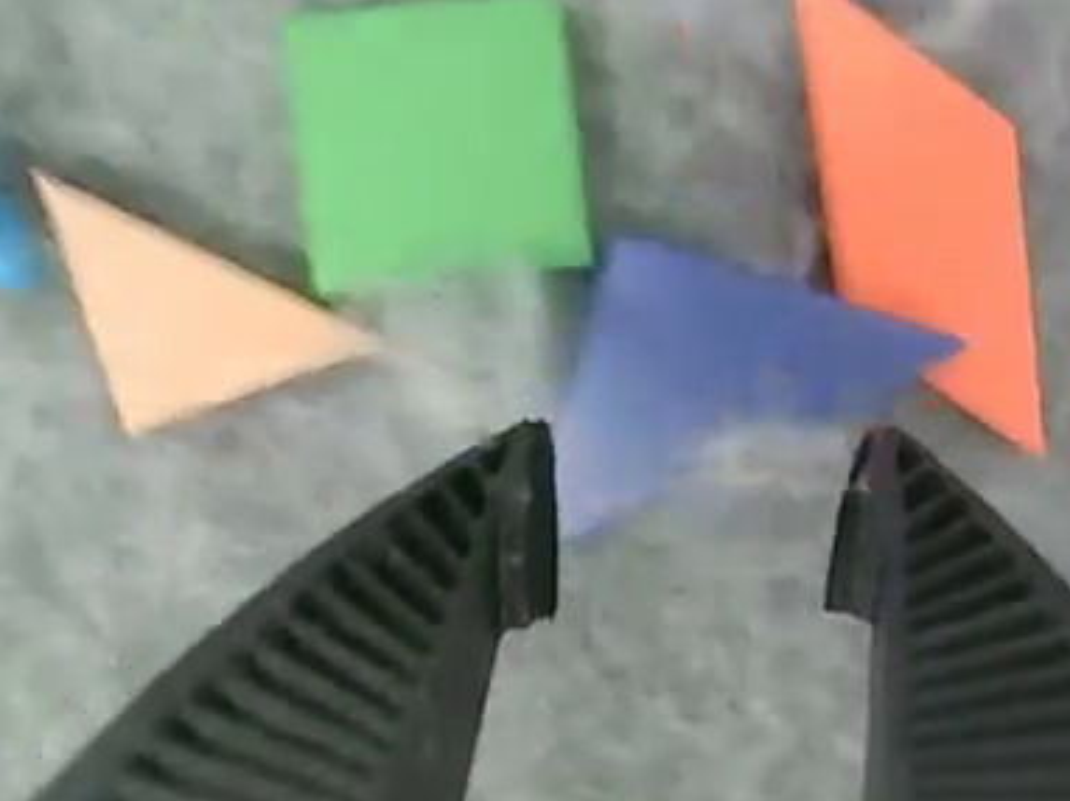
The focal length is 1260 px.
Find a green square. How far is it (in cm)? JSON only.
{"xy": [429, 133], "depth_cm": 15.9}
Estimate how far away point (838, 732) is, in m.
0.186
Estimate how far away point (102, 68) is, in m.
0.161
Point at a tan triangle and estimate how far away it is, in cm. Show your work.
Pixel: (177, 329)
Endpoints: (124, 426), (209, 253)
Apparent span = √((209 − 124)² + (426 − 253)²) = 193 px
Actual span ≈ 2.5 cm
Distance = focal length × actual span / apparent span = 1260 × 2.5 / 193 = 16.3 cm
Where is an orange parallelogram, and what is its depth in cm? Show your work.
Pixel: (920, 203)
Endpoints: (823, 222), (1023, 197)
Apparent span = √((1023 − 823)² + (222 − 197)²) = 202 px
Actual span ≈ 2.7 cm
Distance = focal length × actual span / apparent span = 1260 × 2.7 / 202 = 16.8 cm
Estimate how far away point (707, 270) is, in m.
0.163
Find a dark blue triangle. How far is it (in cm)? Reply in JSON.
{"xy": [696, 362], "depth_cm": 16.7}
